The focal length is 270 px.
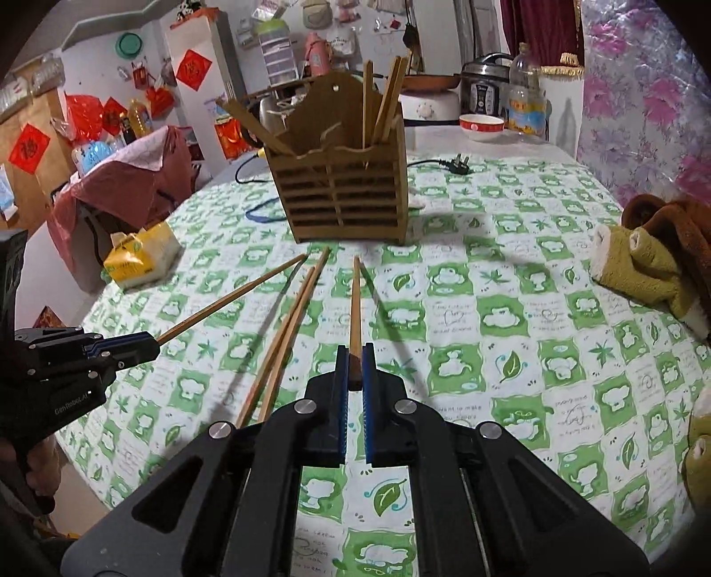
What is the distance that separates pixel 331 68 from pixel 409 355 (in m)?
2.176

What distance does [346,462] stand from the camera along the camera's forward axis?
15.3cm

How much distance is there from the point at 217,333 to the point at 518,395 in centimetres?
27.7

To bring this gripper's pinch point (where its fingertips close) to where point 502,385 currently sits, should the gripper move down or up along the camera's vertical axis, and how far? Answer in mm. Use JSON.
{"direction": "down", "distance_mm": 37}

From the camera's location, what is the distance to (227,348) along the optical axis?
23.7cm

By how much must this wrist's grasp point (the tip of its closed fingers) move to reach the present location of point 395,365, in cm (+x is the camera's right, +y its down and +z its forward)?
(2.9, 2.5, 7.1)

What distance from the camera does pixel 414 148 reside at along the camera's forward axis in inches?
22.19

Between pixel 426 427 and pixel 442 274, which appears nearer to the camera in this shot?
pixel 426 427

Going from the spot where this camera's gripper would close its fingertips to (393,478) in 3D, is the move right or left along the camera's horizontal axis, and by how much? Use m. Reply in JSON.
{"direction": "right", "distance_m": 0.022}

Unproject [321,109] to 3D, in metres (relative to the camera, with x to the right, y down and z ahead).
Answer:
(-0.041, -0.201, 0.267)

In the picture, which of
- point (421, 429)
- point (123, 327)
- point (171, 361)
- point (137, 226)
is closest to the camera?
point (421, 429)

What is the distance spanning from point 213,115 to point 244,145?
0.686 m

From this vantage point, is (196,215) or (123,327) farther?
(196,215)

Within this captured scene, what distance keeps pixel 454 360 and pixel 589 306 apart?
15.3cm

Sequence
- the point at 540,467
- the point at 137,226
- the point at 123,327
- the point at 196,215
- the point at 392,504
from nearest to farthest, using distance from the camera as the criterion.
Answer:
the point at 540,467 → the point at 392,504 → the point at 123,327 → the point at 196,215 → the point at 137,226

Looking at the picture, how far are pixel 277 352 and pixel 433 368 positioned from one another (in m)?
0.131

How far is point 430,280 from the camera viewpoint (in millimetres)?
257

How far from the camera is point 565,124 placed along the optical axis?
540 mm

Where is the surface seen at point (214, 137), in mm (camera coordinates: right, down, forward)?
(-1314, -1365, 2029)

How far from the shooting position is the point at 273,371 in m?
0.212

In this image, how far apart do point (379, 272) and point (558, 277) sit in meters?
0.191

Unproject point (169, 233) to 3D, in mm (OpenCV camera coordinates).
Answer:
(-313, -85, 376)

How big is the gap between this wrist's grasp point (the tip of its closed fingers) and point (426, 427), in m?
0.067

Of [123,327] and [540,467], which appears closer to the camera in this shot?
[540,467]

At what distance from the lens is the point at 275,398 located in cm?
19.4

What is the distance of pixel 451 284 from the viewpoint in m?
0.248

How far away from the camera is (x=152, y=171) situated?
1.241 meters
